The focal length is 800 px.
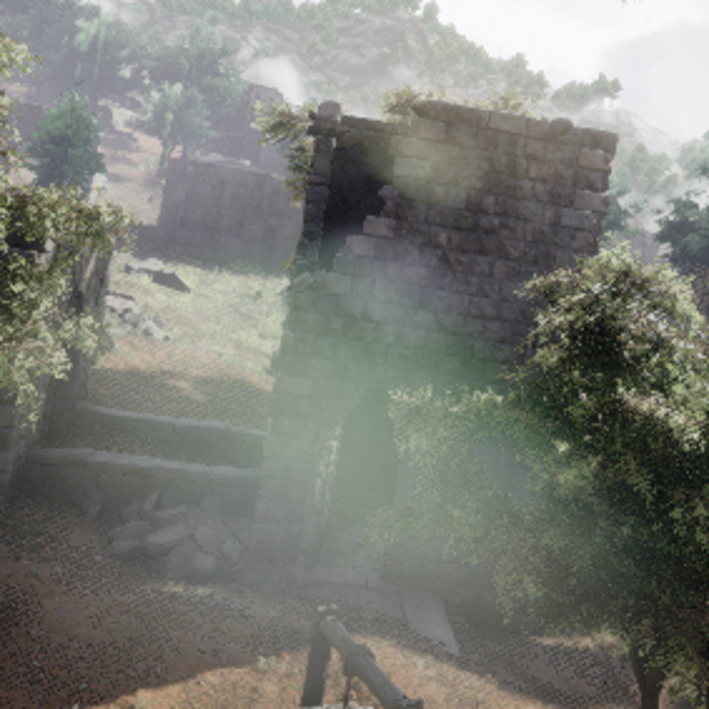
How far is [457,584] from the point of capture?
17.2 m

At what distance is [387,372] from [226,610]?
5.05 metres

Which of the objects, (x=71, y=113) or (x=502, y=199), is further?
(x=71, y=113)

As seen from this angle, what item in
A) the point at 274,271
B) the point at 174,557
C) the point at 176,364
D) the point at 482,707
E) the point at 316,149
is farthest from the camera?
the point at 274,271

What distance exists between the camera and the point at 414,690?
1305cm

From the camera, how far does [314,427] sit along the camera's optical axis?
16354 mm

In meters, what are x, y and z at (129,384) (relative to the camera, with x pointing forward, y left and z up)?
(24.67, 6.57, -0.67)

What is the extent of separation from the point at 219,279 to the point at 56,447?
89.5ft

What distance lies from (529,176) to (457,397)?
696 cm

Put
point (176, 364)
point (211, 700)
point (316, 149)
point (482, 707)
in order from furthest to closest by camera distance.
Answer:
point (176, 364), point (316, 149), point (482, 707), point (211, 700)

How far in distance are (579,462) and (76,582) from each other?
360 inches

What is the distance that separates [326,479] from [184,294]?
24.5 meters

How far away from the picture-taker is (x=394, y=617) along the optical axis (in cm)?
1606

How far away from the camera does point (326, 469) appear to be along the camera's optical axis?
16.8 m

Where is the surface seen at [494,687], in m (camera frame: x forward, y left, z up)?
(14.28, -2.38, -5.33)

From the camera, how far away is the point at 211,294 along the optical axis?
41596mm

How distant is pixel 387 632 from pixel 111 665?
14.8 ft

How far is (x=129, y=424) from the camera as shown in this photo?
20460 millimetres

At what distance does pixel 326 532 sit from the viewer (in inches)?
761

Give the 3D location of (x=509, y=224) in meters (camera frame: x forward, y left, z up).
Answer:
(15.80, -3.16, 2.69)

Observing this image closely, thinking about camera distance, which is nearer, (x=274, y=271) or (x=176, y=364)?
(x=176, y=364)

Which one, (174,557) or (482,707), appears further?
(174,557)

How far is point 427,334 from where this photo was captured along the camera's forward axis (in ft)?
52.9
